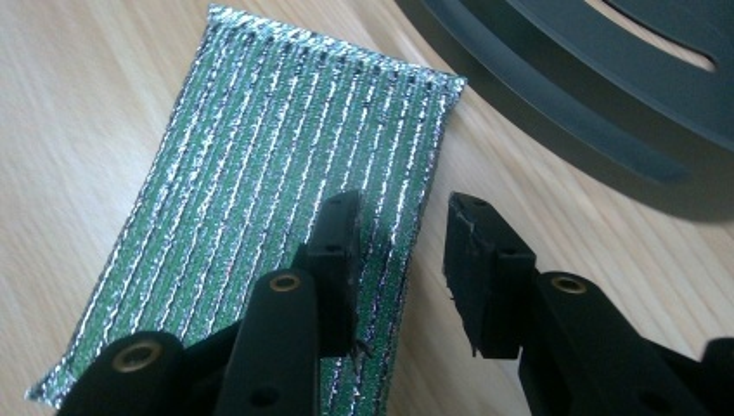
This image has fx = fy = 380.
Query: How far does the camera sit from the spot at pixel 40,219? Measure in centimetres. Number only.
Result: 12.3
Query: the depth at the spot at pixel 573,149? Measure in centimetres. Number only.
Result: 13.6
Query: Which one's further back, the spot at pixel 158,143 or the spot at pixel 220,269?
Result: spot at pixel 158,143
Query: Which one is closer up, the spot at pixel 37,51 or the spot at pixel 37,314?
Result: spot at pixel 37,314
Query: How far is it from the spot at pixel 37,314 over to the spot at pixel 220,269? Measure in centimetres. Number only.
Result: 6.6
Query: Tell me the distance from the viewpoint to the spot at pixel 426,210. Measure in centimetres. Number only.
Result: 11.9
